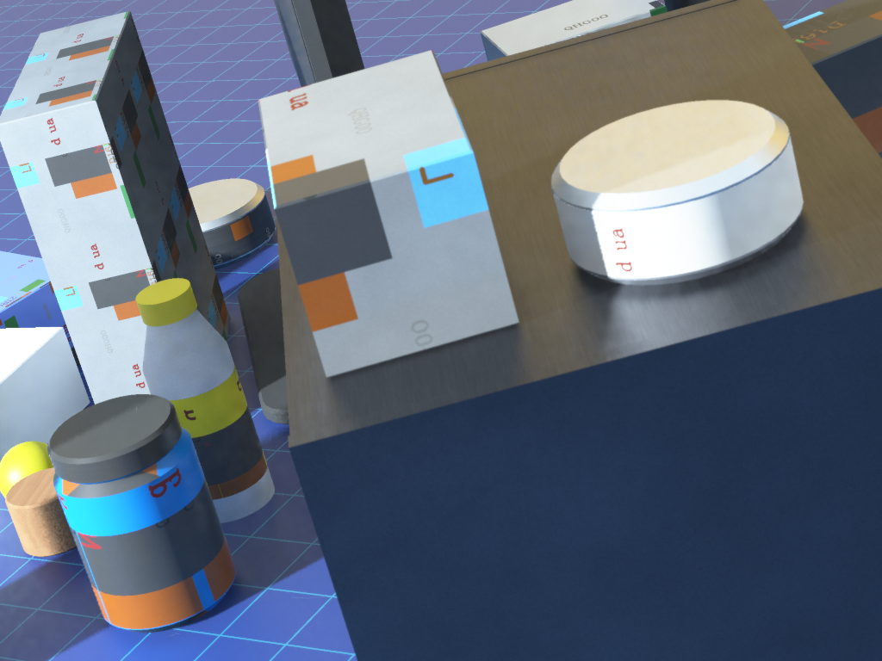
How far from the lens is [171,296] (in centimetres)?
124.0

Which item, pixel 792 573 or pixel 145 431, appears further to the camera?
pixel 145 431

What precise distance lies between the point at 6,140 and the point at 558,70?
1.310ft

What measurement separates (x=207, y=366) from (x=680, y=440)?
20.04 inches

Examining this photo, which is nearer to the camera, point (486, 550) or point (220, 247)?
point (486, 550)

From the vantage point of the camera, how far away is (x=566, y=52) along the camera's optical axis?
104.9 centimetres

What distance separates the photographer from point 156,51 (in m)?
2.11

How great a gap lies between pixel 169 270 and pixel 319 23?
0.553 ft

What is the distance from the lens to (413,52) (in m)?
1.92

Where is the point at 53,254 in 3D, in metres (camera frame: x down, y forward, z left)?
(-0.043, 1.333, 0.219)

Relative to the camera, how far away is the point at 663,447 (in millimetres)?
782

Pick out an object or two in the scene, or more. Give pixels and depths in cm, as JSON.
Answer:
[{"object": "box", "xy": [104, 194], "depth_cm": 131.7}, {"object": "bottle", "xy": [204, 397], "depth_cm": 125.1}]

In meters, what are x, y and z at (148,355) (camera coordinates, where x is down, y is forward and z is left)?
(0.014, 1.253, 0.155)

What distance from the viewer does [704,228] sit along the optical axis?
0.79 meters

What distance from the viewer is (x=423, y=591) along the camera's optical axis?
79.6 centimetres

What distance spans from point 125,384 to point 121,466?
0.722ft

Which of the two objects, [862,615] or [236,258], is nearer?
[862,615]

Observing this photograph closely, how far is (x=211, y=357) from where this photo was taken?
1250 mm
